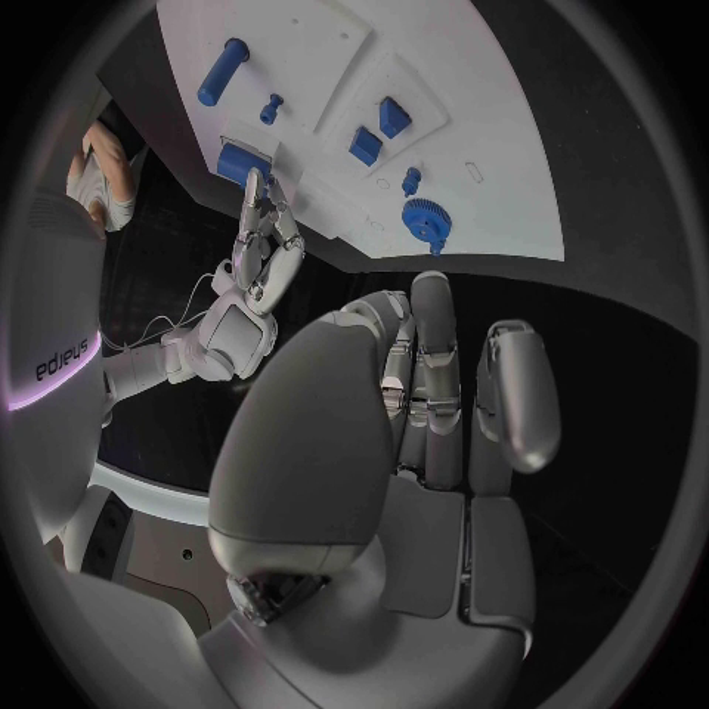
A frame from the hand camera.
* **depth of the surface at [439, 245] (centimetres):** 23.8
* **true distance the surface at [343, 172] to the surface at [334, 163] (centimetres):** 1.5
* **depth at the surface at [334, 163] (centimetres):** 18.4
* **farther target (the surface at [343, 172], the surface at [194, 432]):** surface at [194, 432]
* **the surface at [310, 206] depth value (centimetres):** 27.9
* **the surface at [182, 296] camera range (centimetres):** 86.5
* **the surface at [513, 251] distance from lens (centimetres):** 17.7
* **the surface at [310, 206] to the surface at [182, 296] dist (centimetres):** 108.7
